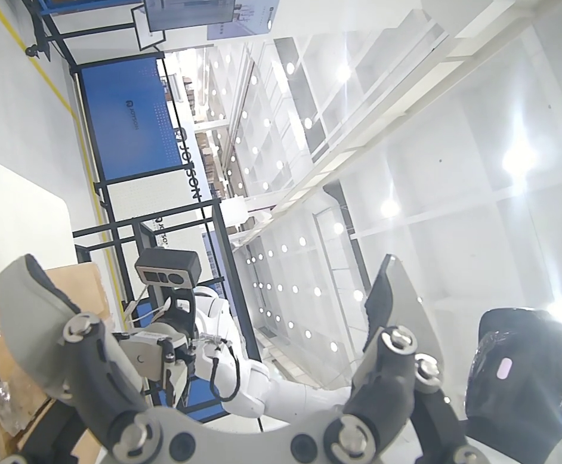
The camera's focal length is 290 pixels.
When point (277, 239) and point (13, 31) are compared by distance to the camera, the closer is point (13, 31).
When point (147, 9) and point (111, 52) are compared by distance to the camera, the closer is point (147, 9).
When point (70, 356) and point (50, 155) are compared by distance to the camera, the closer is point (70, 356).
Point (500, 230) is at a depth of 4.50 meters.
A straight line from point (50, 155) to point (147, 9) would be 1.45 meters long.
